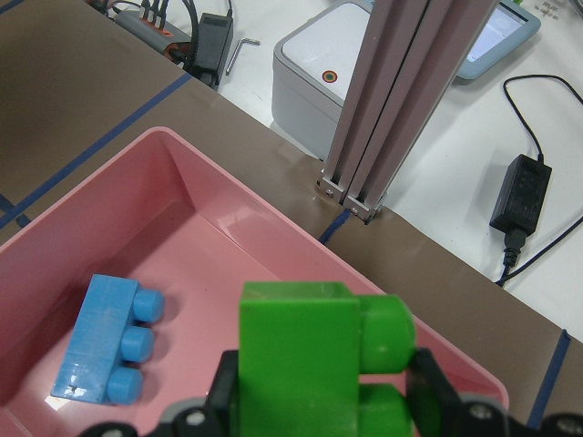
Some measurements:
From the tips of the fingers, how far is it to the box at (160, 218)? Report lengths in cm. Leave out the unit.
28.6

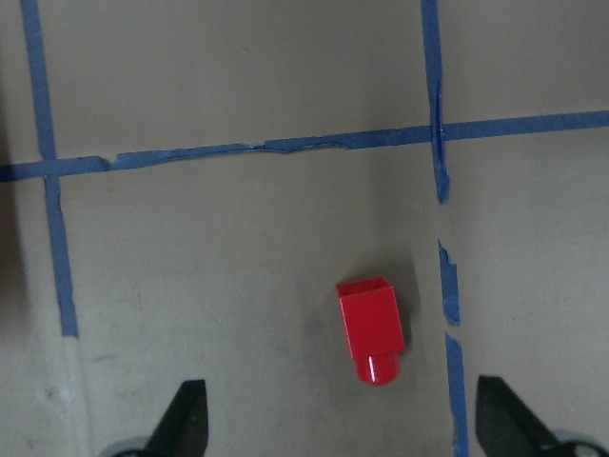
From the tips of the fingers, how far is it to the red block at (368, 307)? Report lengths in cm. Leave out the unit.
8.8

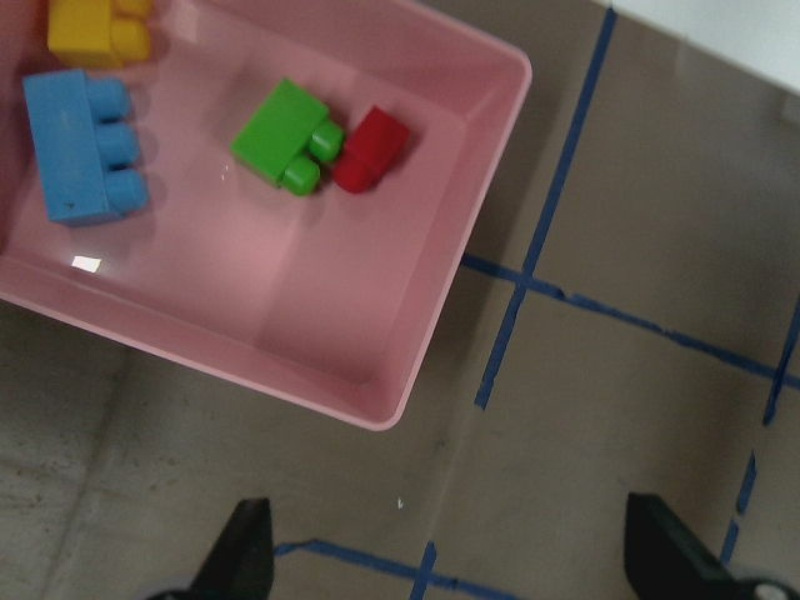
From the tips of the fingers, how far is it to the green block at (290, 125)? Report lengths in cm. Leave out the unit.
30.5

